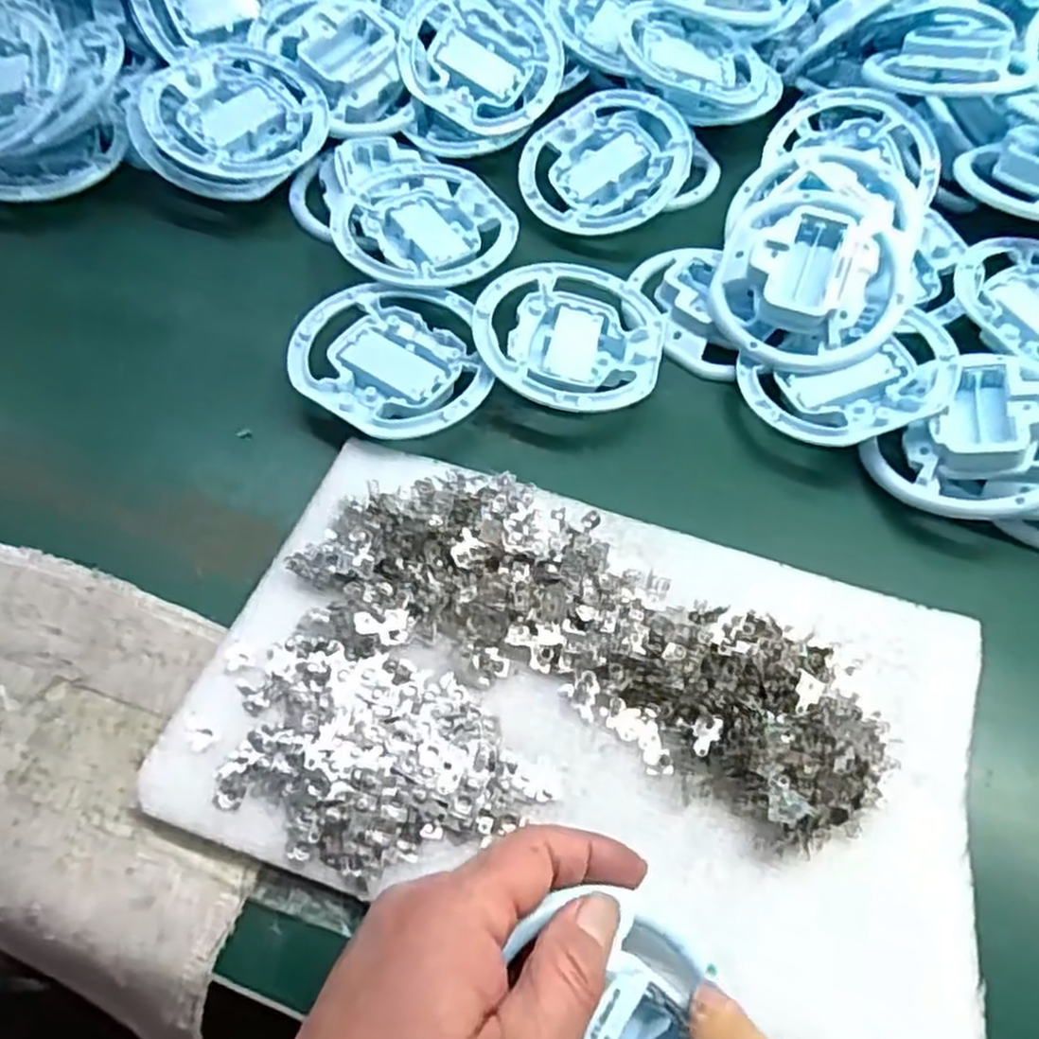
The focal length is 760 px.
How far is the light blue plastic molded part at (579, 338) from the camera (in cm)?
40.7
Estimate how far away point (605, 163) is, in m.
0.468
